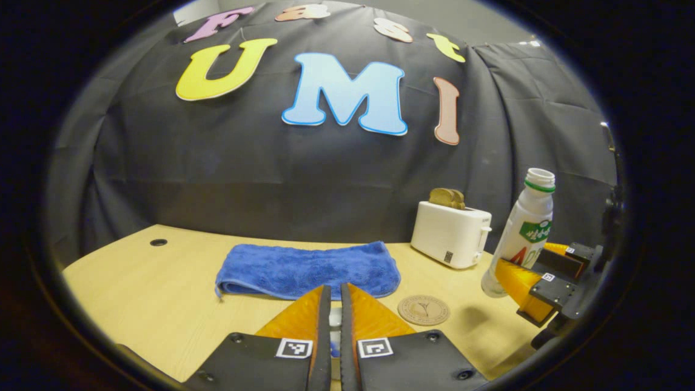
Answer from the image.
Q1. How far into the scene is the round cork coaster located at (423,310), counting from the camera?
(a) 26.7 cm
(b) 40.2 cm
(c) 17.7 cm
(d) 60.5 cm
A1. (a) 26.7 cm

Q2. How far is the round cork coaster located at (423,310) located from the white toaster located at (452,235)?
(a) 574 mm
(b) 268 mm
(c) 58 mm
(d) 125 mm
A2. (b) 268 mm

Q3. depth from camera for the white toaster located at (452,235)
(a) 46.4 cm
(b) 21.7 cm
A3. (a) 46.4 cm

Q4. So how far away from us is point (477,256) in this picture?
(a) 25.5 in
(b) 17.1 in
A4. (b) 17.1 in

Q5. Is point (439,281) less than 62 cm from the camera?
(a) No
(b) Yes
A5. (b) Yes

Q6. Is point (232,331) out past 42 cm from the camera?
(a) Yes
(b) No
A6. (b) No

